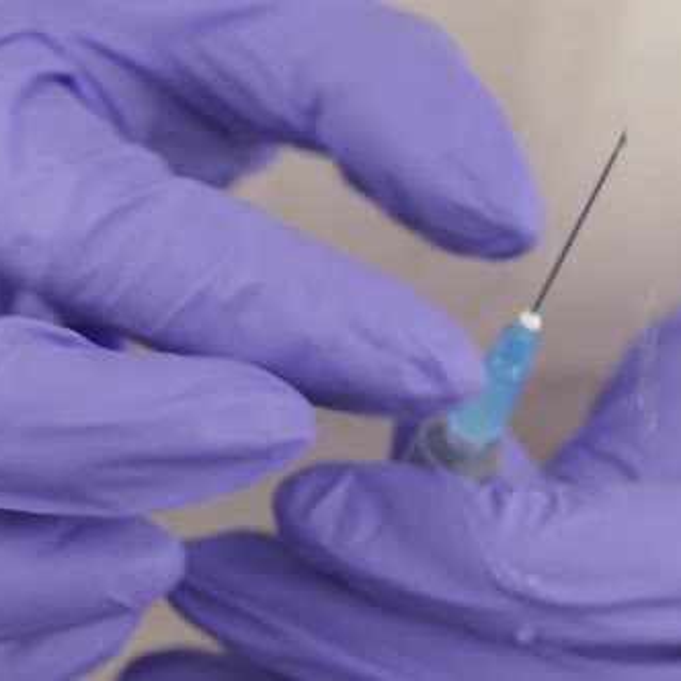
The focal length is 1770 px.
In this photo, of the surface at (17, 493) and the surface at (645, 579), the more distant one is the surface at (645, 579).
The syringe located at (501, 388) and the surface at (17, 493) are 69 millimeters apart.
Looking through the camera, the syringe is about 244 millimeters away.
